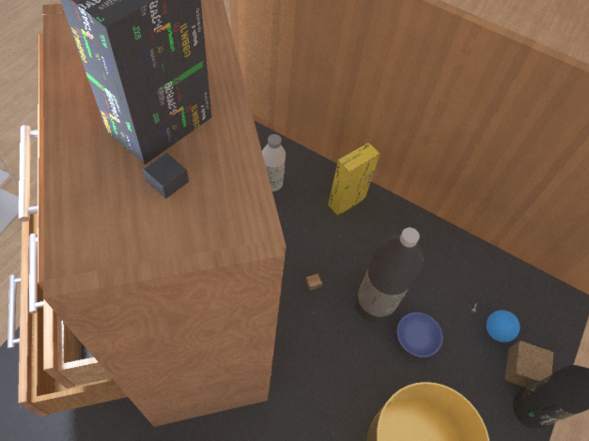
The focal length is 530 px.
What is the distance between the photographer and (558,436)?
1.77 meters

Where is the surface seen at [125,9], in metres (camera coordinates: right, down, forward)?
(-0.131, -0.164, 0.417)

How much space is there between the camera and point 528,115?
1.01 metres

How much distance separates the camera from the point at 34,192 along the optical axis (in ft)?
6.93

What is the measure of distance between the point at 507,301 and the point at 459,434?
32.5 centimetres

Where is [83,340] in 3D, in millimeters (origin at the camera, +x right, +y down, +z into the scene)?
(-226, 128, 576)

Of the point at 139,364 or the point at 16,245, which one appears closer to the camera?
the point at 139,364

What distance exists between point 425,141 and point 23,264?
848mm

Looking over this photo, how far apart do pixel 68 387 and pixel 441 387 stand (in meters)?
0.63

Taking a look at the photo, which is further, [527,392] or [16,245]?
[16,245]

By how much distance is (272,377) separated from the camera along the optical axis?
42.28 inches

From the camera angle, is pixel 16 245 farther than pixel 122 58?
Yes

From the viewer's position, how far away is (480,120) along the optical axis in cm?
107.8

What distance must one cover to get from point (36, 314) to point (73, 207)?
17.47 inches

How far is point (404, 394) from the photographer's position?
102.0 centimetres

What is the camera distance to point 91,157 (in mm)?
557

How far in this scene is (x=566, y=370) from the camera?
3.015 feet

